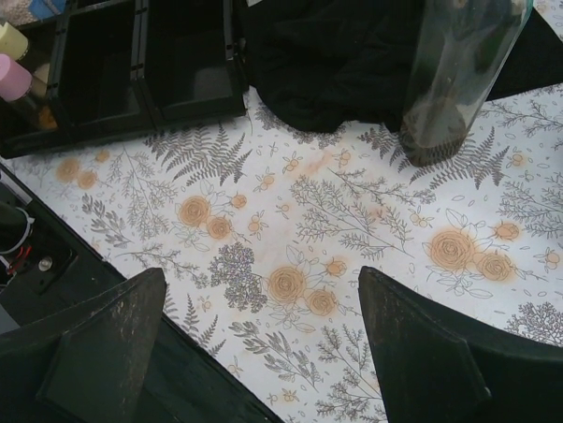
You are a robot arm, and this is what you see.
**Q: lateral offset of the black cloth at (329, 63) from the end effector's fingertips.**
7.7 centimeters to the right

**Tell me whether the jaws would still fall short of the black cloth at (329, 63) once pushed 77 centimeters along their axis. Reply YES or NO.**
NO

